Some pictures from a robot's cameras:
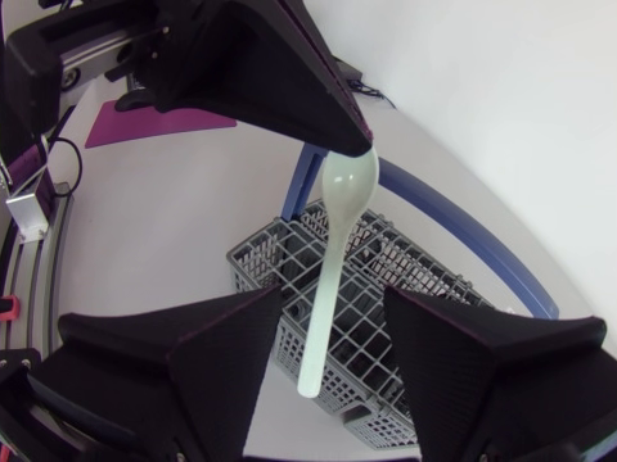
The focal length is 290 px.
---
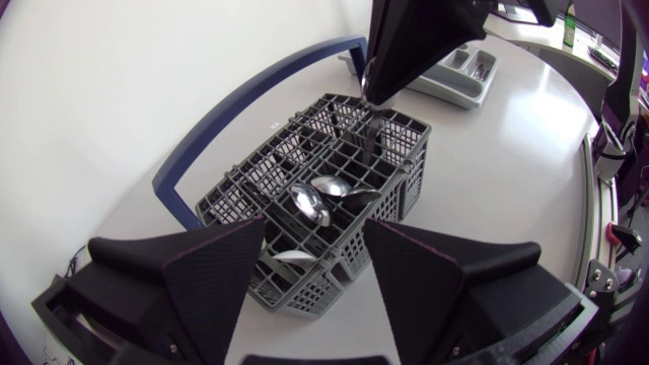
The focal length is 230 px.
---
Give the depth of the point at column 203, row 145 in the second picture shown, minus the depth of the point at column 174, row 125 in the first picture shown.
-17.0 in.
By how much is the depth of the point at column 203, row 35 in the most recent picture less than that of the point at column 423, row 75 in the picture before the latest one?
8.8 in.
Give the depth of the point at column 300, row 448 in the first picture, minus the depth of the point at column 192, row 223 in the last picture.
3.4 in.
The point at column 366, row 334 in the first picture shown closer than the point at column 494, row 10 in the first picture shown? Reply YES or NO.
YES.
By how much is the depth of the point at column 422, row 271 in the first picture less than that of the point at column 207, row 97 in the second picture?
14.8 in.
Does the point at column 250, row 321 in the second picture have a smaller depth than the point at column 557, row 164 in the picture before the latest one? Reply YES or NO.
YES.
